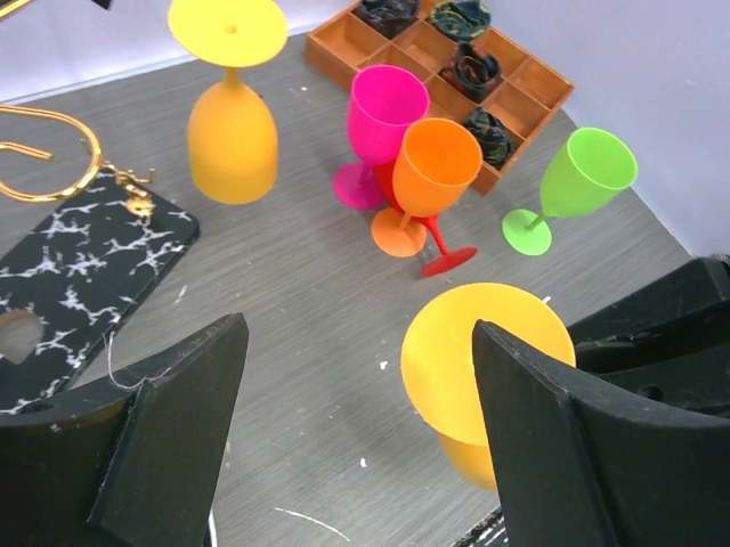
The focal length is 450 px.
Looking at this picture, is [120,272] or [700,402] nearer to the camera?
[700,402]

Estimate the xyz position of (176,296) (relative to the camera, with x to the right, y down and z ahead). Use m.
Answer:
(-0.210, 0.024, 0.494)

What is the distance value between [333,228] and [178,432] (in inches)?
19.03

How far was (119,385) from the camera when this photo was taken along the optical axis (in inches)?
3.38

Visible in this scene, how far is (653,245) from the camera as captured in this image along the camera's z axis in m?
0.668

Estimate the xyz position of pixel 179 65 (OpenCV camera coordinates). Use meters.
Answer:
(-0.263, -0.298, 0.628)

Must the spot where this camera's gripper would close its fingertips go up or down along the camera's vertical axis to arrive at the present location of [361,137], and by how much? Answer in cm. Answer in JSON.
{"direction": "up", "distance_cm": 16.4}

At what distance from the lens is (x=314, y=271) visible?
1.771 ft

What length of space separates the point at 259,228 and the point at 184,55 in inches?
11.95

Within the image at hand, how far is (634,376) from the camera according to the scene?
195mm

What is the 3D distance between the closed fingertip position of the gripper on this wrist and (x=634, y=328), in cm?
13.5

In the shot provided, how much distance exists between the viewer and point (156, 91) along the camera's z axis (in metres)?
0.602

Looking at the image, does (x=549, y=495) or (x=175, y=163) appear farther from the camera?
(x=175, y=163)

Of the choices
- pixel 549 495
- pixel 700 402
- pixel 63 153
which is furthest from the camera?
pixel 63 153

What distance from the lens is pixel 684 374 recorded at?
181 mm

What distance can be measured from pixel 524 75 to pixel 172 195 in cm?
58.4

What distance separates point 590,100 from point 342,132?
439 millimetres

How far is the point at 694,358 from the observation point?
0.593ft

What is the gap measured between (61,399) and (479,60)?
72.0 centimetres

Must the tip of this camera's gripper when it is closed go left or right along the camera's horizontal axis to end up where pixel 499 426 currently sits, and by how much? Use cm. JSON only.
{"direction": "right", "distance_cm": 3.8}

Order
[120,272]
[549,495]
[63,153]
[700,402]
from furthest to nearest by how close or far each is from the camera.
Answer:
[63,153] → [120,272] → [700,402] → [549,495]

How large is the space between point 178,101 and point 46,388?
1.285 feet

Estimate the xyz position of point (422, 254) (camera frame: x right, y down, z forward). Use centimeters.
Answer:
(7.4, -2.7, 58.0)

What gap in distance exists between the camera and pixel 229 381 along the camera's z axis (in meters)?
0.132

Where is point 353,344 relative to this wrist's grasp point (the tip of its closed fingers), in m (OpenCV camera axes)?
(-0.012, 0.062, 0.363)

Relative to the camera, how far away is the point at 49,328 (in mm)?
438
